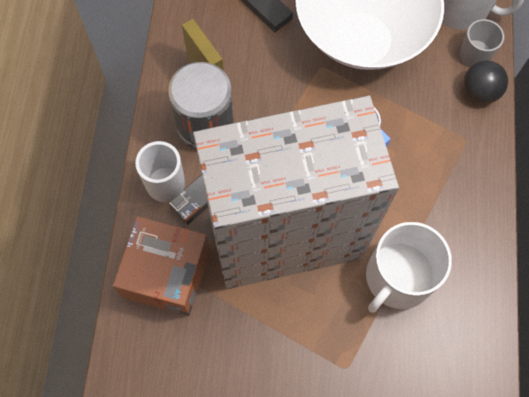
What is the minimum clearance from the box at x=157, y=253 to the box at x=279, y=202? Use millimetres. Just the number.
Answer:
9
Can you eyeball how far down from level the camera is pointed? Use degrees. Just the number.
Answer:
70
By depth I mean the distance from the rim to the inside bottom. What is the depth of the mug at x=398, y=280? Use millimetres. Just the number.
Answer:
79
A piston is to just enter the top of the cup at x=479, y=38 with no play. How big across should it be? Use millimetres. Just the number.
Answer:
44
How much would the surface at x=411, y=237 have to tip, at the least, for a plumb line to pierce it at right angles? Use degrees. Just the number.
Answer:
90
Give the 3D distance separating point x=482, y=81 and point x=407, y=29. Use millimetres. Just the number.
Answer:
128
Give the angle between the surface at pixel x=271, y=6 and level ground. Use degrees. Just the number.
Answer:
0
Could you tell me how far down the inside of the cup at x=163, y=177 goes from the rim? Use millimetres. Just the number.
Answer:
71
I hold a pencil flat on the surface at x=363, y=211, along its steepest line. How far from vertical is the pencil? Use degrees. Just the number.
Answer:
0
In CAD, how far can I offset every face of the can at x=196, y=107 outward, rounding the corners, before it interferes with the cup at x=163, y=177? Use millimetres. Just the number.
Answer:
31
